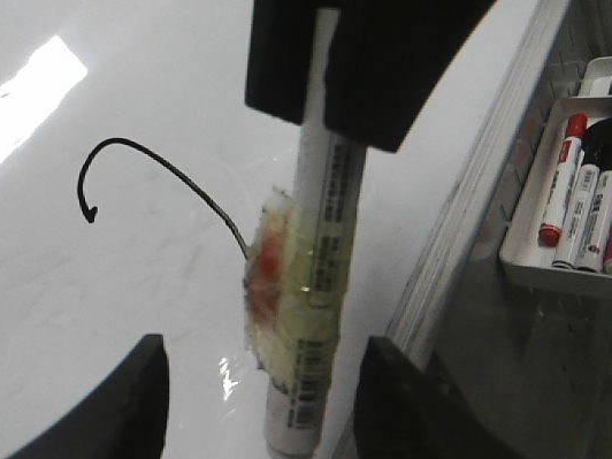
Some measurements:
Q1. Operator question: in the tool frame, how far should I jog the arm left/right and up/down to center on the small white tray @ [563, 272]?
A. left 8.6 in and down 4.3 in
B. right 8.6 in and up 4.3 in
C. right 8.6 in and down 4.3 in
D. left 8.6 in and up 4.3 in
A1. C. right 8.6 in and down 4.3 in

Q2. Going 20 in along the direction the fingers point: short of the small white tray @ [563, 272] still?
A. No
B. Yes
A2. A. No

